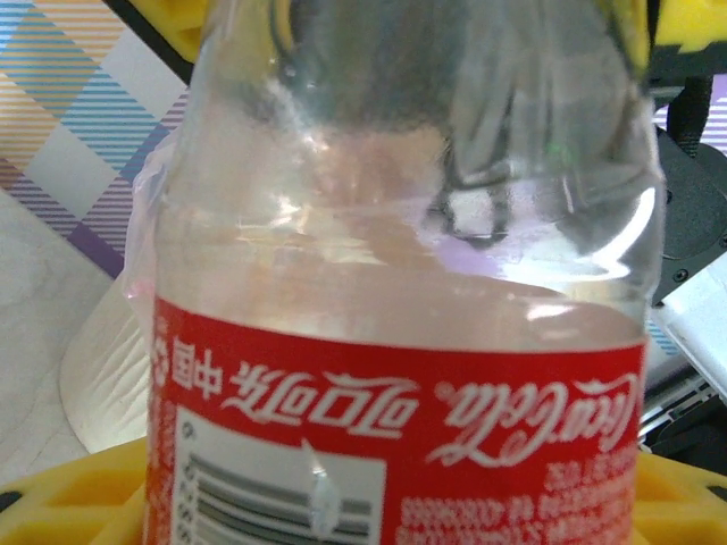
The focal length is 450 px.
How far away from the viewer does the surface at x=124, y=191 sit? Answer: That's 0.567 m.
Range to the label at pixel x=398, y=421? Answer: Roughly 0.045 m from the viewpoint.
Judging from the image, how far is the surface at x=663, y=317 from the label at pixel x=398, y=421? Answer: Estimated: 0.227 m.
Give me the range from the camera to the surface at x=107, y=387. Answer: About 0.352 m from the camera.
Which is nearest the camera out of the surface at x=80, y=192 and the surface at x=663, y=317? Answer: Looks like the surface at x=663, y=317.
